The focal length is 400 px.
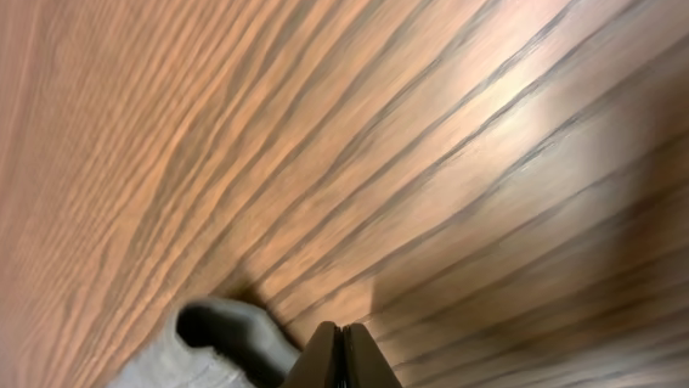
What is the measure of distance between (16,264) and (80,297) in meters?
0.094

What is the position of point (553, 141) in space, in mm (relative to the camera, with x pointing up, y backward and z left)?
(11, -81, -43)

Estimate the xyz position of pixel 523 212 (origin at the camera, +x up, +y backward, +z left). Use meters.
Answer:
(-0.004, -0.087, -0.039)

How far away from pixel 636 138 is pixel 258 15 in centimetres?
9.9

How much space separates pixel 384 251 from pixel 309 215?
2.6cm

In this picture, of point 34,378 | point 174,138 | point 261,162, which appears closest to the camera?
point 261,162

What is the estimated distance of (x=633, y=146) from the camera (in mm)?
74

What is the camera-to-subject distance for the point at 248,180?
0.431 feet

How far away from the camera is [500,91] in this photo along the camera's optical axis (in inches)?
3.33

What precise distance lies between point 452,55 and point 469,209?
3.5 centimetres

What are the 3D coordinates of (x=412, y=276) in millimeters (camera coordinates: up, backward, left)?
(-22, -105, -18)

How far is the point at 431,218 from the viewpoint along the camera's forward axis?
9.9 centimetres

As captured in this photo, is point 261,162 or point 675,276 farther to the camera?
point 261,162

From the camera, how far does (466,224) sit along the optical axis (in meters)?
0.094

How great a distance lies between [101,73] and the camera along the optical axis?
16.6 cm

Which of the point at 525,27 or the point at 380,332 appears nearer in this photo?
the point at 525,27

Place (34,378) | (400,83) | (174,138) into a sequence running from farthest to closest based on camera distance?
(34,378) > (174,138) > (400,83)

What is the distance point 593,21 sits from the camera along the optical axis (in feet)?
0.241

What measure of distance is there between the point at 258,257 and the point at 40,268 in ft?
0.665

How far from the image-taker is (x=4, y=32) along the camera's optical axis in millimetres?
208

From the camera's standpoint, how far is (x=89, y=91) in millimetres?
174

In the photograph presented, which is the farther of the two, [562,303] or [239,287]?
[239,287]

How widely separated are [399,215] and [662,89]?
59 mm
